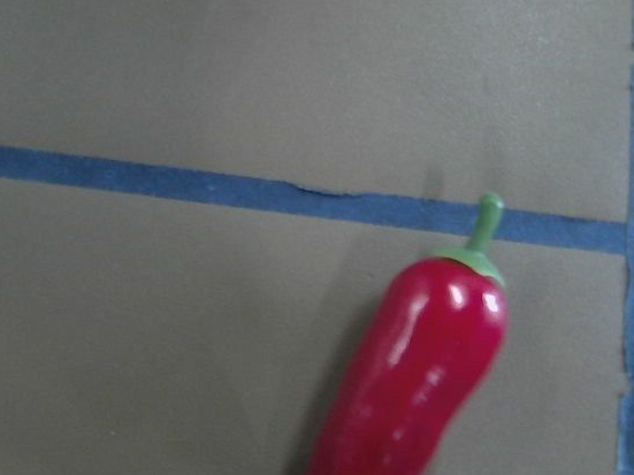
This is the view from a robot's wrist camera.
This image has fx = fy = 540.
Input: What's the depth to pixel [318, 207], in centimeters?
Output: Looks like 16.7 cm.
Input: Has pixel [134, 274] got more than 30 cm of space between it and the camera?
Output: no
Input: is pixel [130, 290] closer than 10 cm to the camera
Output: no
Input: What's the depth to pixel [554, 155], in centimeters?
Output: The depth is 17.3 cm.
Input: what's the real distance pixel [23, 285] to pixel [592, 155]
(Unit: centimeters)
Output: About 18.1 cm.
Input: Say whether pixel [592, 155] is located less than 20 cm from the camera that shot this.
Output: yes
